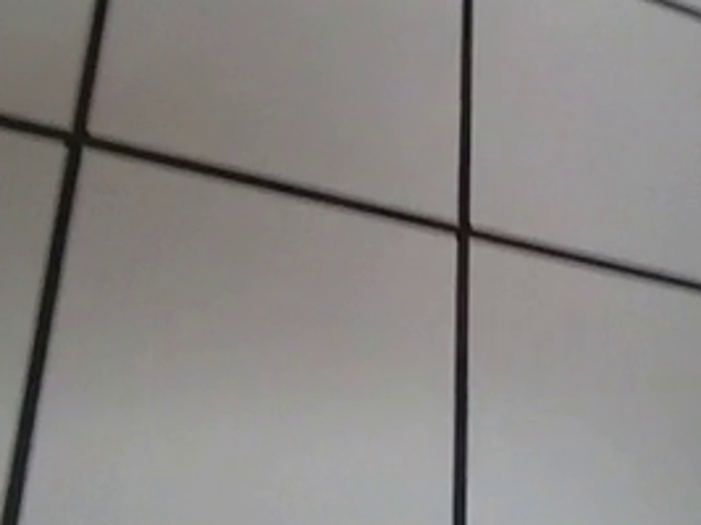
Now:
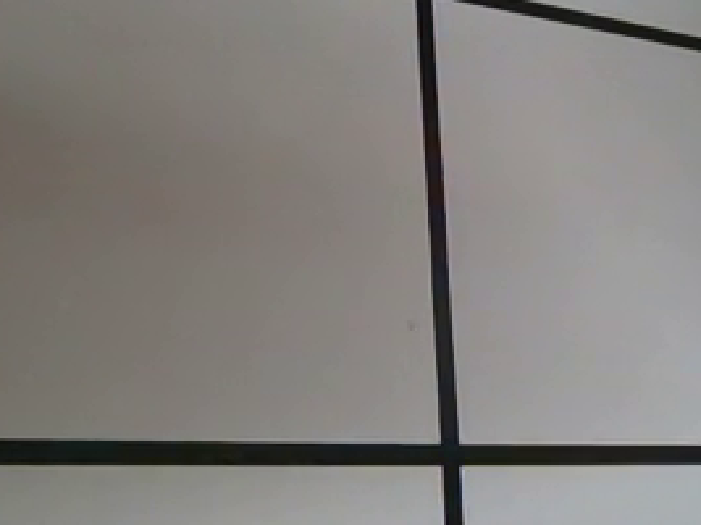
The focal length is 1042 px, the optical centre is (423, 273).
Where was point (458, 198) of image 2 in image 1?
[478, 411]
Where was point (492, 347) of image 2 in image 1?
out of view
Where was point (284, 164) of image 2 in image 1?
[342, 378]
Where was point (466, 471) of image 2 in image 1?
out of view
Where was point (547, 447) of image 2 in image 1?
out of view
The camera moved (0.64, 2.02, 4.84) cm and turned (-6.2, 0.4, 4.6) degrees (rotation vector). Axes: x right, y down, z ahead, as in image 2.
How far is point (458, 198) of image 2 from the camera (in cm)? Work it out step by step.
Same point in image 1: (478, 411)
Lens distortion: small
Corrected for the turn = (478, 411) rotated by (6.2, -0.4, -4.6) degrees = (477, 293)
Parallax in y = 293 - 198 = 95 px
Pixels from centre = 293 - 273 = 20 px
Depth = (focal length * move down - pixels from centre * move ahead) / parallax = (1042 * 2.02 - 20 * 4.84) / 95 = (2104.84 - 96.8) / 95 = 2008.04 / 95 = 21.1 cm
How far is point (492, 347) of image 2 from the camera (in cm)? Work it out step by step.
Same point in image 1: out of view, so can't triangulate
Estimated depth: about 20.6 cm
